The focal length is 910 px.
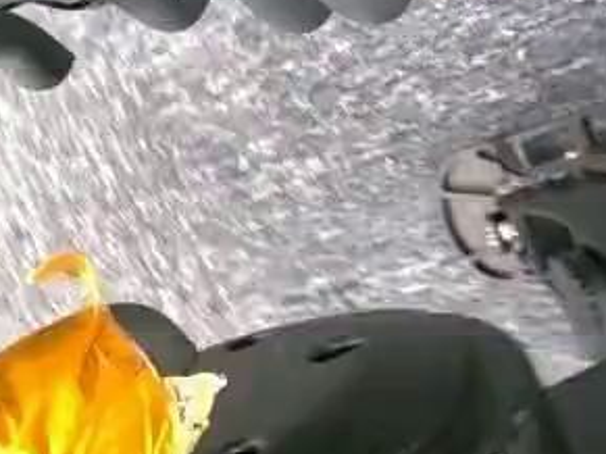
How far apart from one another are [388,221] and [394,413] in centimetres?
47.7

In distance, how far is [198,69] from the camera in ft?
1.945

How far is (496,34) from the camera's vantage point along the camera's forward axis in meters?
0.515

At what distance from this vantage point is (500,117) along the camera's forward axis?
0.528 meters

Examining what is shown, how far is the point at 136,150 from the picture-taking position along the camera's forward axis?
0.636 meters

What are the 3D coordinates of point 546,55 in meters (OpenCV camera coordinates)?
(0.126, -0.090, 0.509)

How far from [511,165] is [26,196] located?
14.58 inches

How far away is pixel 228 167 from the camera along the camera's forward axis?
2.002 ft

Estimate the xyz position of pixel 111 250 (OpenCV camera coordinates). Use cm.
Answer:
(-14.6, 1.8, 67.8)

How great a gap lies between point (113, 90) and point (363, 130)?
0.596 feet

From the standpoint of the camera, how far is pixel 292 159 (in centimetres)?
59.0

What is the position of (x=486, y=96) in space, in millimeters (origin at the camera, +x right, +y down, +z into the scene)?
(99, -72, 528)

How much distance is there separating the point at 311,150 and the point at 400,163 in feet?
0.189

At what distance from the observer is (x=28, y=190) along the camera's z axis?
0.690 m

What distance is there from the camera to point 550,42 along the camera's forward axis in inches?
19.89

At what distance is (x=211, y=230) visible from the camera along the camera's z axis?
634 millimetres
